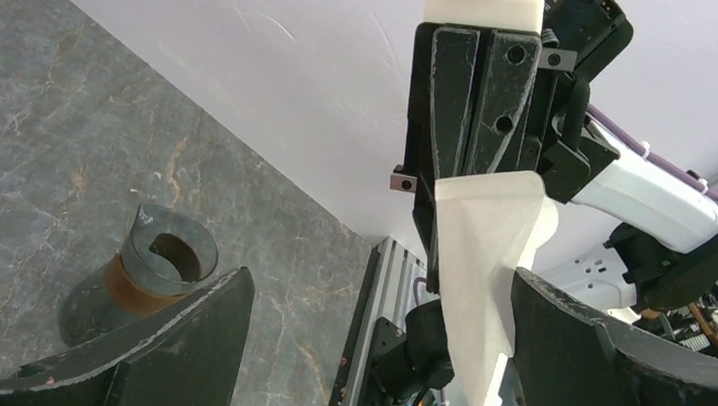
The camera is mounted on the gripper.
### Work out how much farther point (x=503, y=97) lies from the camera than point (x=44, y=382) does. Report lengths in inches. Return JSON.
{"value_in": 6.1}

### Is point (x=275, y=141) nearer than 24 inches to the camera or not? Return JSON.
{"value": false}

### How much distance separates the camera from point (x=623, y=187)? Report lengths in inches. Return JSON.
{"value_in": 15.1}

### Find the difference in distance from the camera, point (x=650, y=63) versus point (x=291, y=382). Report lengths in inches. Return JSON.
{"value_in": 4.9}

